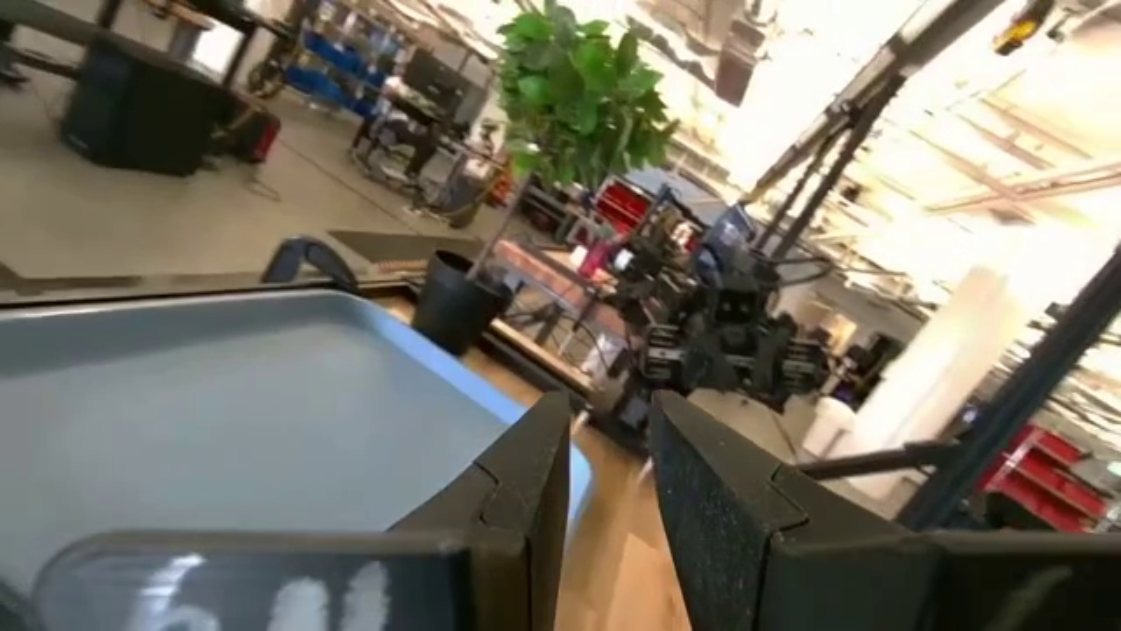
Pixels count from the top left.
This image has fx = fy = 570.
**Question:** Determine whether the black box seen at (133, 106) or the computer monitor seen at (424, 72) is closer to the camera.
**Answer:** the black box

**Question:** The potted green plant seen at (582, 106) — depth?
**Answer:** 22.7 in

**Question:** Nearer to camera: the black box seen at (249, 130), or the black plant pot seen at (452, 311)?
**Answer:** the black plant pot

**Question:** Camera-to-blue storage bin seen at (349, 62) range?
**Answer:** 195.0 in

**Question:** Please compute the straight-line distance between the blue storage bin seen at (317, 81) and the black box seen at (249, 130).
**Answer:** 41.9 in

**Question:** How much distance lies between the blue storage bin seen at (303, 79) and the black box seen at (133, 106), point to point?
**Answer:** 79.3 in

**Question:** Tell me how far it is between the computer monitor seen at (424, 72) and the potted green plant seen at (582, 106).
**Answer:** 202.3 in

